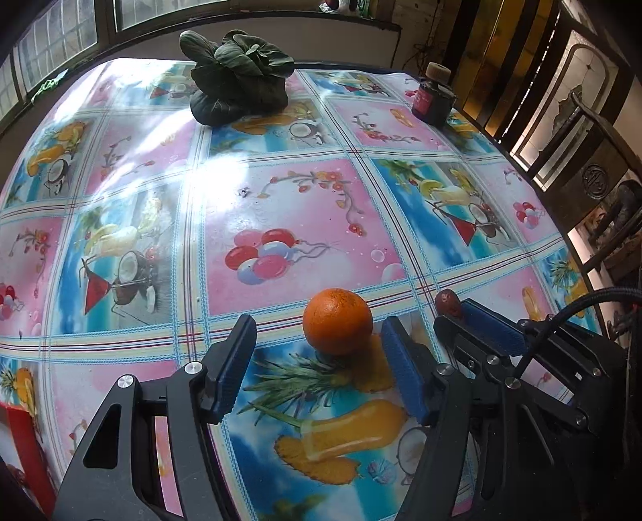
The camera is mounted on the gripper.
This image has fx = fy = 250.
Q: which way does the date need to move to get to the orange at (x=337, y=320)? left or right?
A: left
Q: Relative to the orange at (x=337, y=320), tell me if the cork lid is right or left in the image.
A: right
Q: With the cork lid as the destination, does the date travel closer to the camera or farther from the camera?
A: farther
